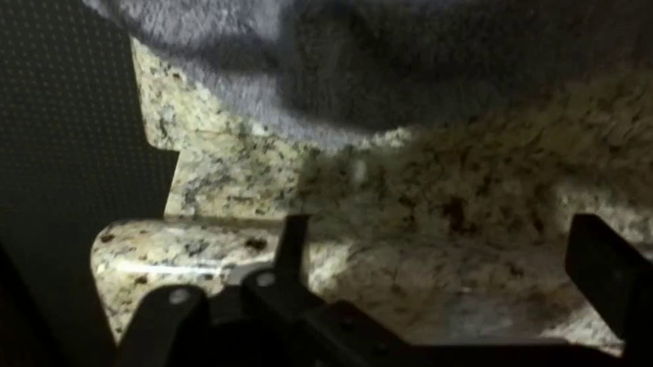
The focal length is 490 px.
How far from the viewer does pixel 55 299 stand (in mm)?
2069

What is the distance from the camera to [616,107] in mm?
320

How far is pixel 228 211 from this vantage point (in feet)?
0.88

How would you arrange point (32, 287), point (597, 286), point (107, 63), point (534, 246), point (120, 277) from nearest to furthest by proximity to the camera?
point (597, 286) < point (120, 277) < point (534, 246) < point (107, 63) < point (32, 287)

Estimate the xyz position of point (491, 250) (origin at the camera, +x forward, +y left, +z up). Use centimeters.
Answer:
(26.2, -8.9, -3.6)

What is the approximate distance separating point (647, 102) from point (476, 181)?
0.415 ft

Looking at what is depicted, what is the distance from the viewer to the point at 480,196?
307 mm

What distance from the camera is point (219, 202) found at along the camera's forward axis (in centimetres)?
27.3

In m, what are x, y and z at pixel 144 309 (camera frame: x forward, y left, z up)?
(0.106, 0.038, -0.027)

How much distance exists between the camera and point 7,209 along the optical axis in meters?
1.67

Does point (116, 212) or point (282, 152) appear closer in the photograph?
point (282, 152)

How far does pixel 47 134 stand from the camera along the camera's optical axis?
57.18 inches

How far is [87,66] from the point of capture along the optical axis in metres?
1.30

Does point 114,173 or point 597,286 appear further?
point 114,173

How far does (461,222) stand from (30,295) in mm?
2195

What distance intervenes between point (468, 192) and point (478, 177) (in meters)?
0.02

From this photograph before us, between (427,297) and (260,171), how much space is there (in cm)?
12.2

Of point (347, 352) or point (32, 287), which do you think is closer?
point (347, 352)

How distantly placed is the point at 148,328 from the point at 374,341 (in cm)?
4.5

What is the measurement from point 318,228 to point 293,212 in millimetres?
20

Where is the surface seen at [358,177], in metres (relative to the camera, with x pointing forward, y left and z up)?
(0.304, -0.020, 0.004)

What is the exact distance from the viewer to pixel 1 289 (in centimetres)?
187.4

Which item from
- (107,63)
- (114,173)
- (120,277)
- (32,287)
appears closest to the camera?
(120,277)
